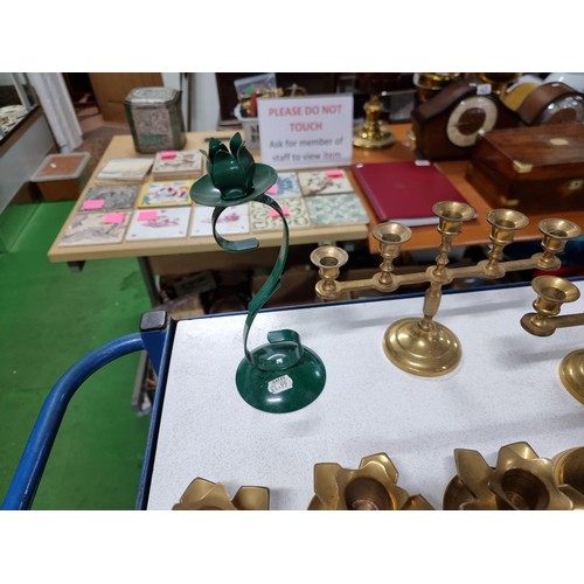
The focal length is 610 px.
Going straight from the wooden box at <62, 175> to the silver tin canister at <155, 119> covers ninety-two centimetres.
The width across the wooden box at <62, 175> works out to twenty-two centimetres.
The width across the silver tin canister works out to thirteen centimetres.
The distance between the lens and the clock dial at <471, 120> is one hundred thirty-five centimetres.
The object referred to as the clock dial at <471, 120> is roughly thirteen centimetres long.
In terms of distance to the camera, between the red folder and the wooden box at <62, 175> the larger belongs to the wooden box.
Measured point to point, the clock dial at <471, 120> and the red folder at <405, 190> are twenty-four centimetres apart.
